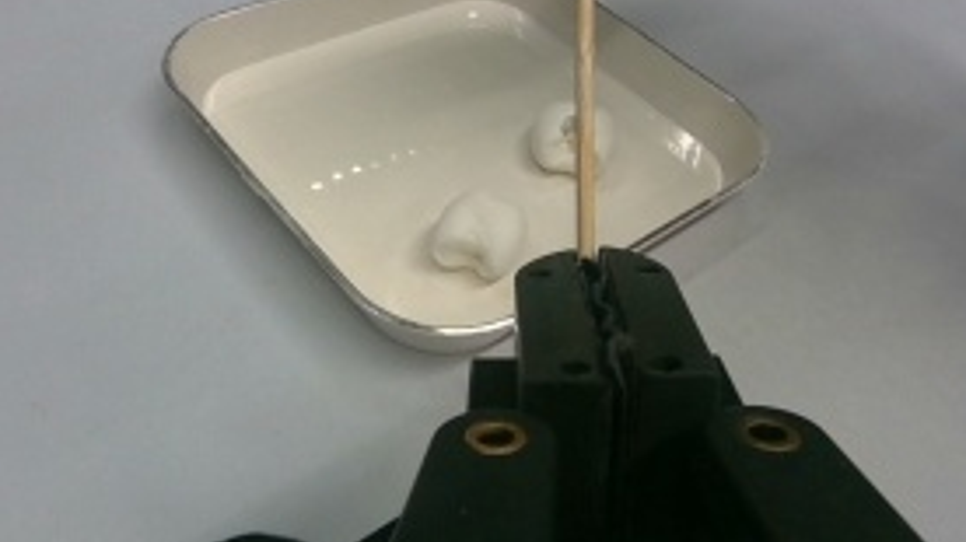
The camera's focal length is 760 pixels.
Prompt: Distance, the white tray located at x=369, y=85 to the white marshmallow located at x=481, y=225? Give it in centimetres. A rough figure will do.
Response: 8

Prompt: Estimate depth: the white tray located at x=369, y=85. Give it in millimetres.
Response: 261

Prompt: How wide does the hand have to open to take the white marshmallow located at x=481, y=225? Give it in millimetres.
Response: 25

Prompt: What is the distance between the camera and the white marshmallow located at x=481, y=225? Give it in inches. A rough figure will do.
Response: 8

